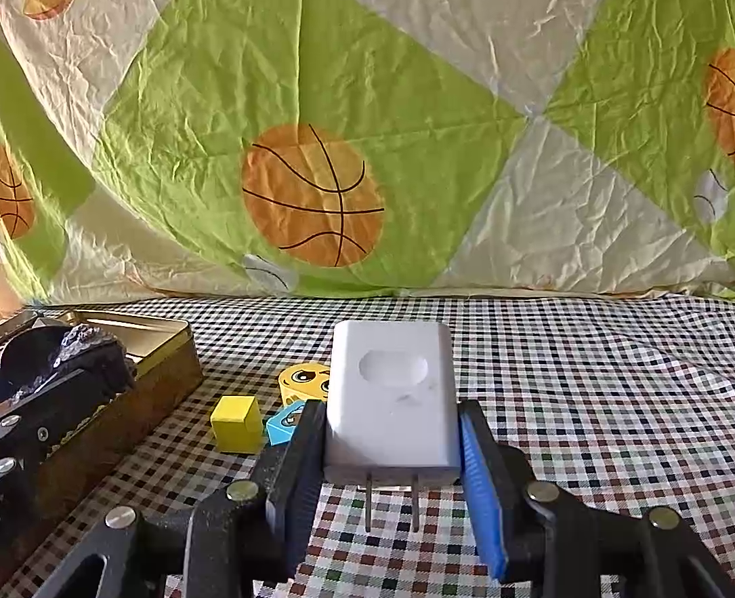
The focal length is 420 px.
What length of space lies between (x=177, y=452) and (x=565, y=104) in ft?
1.549

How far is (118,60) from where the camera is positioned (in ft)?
1.256

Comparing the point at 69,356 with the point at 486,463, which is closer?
the point at 486,463

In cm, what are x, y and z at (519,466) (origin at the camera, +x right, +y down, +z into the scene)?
(3.4, 3.8, 8.3)

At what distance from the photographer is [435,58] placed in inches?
14.50

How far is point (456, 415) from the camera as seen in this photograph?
0.108 metres

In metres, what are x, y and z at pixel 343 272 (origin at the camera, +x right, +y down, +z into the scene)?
(-0.027, -0.029, 0.465)

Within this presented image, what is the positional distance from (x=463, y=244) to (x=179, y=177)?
1.092 feet

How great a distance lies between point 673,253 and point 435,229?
0.297 m

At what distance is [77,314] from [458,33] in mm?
502

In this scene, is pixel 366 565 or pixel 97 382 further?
pixel 366 565

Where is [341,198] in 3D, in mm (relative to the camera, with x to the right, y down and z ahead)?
(-27, -105, 428)

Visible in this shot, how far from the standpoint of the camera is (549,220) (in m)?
0.415

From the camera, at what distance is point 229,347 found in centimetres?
39.8

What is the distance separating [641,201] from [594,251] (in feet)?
0.275

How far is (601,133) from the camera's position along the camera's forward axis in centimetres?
37.3

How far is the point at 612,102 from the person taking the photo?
1.176 ft

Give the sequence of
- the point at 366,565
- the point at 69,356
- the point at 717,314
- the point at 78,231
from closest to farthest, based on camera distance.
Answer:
the point at 69,356 < the point at 366,565 < the point at 717,314 < the point at 78,231

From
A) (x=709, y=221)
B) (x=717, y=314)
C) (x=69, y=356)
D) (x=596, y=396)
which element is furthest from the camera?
(x=709, y=221)

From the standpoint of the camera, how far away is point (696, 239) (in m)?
0.390

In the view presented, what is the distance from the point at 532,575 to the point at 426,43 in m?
0.435

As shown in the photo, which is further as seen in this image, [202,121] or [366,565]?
[202,121]

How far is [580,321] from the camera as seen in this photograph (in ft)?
1.293
